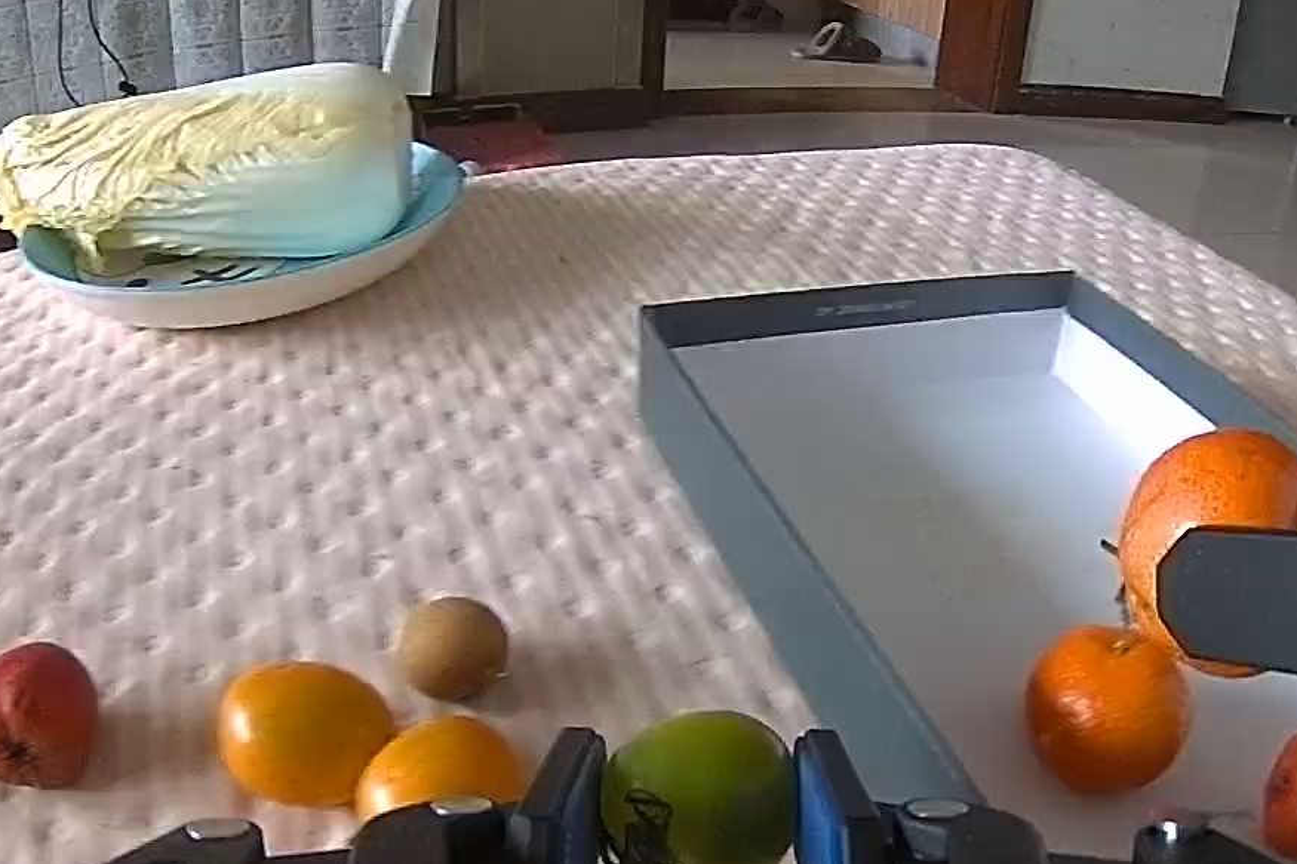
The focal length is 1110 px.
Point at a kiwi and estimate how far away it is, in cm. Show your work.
Location: (451, 642)
Edge pixels: (400, 638), (506, 659)
Size in the image = √((506 − 400)² + (659 − 638)²) = 108 px
Actual size ≈ 2.5 cm
Depth = focal length × actual size ÷ size in the image = 1110 × 2.5 ÷ 108 = 25.7 cm
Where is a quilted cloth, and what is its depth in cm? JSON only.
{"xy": [180, 509], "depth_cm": 31.1}
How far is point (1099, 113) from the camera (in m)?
2.742
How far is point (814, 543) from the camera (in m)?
0.311
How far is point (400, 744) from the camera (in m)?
0.212
